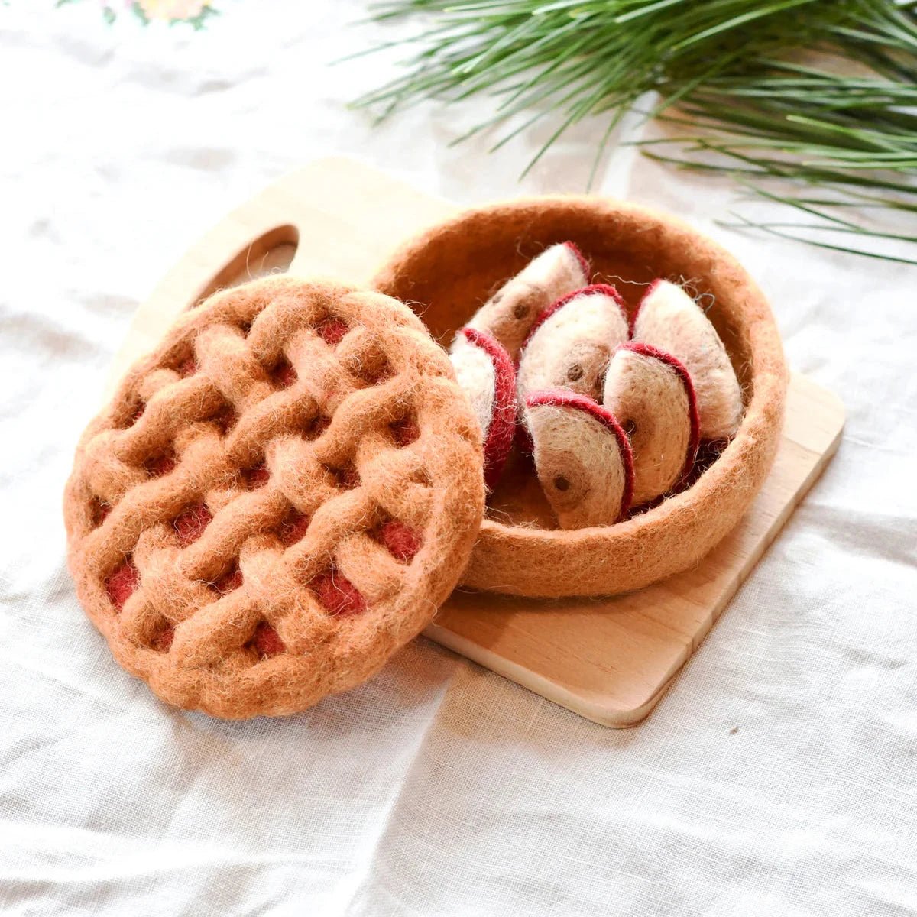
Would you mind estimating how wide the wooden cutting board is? 0.161m
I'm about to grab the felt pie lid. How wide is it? 0.150m
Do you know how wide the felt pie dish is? 0.146m
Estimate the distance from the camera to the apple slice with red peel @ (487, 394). 0.573m
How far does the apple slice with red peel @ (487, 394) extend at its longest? 0.056m
